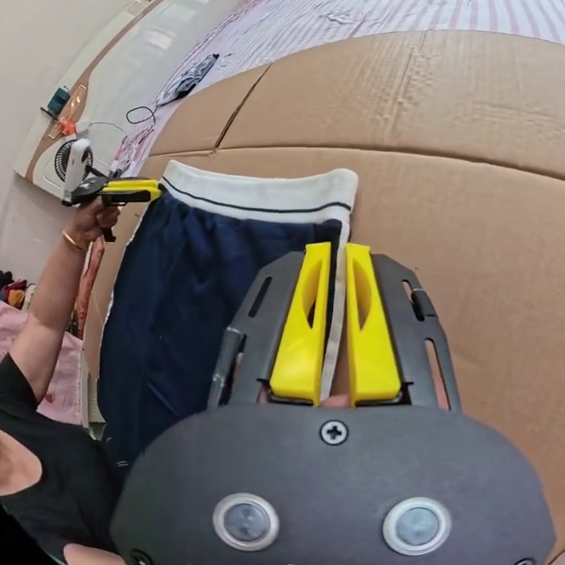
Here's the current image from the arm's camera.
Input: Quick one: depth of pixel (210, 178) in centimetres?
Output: 33.9
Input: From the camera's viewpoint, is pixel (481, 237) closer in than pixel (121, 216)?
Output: yes
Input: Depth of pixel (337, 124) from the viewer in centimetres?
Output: 23.5
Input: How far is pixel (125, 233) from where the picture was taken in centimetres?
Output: 60.6
